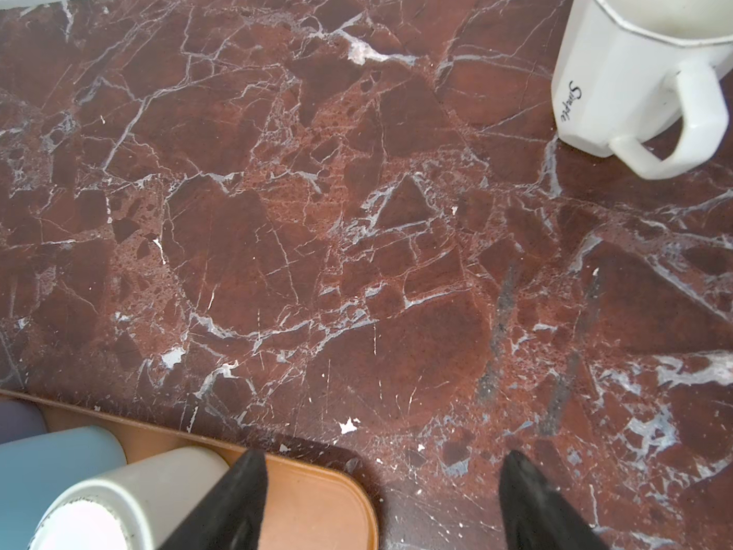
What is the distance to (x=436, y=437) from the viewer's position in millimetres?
235

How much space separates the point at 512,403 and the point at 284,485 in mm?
163

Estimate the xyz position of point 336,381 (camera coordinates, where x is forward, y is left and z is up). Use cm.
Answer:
(25.9, 2.2, -7.2)

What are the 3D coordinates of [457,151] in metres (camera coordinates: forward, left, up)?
(0.271, -0.071, 0.091)

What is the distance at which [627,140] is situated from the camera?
203 mm

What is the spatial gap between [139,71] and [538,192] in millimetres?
414

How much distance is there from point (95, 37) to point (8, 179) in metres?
0.177

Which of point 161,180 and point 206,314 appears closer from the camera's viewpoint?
point 206,314

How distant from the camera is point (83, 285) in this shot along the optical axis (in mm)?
335

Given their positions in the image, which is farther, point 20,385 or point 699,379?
point 20,385

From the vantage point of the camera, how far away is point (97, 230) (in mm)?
345

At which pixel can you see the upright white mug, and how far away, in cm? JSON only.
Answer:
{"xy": [649, 58], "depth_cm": 14.9}

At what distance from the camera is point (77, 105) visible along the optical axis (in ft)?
1.277

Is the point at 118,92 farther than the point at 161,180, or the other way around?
the point at 118,92

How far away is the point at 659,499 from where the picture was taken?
0.200m

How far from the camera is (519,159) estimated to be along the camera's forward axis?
0.258 meters

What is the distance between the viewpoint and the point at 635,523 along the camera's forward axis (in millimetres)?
200

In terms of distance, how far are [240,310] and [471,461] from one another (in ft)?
0.654
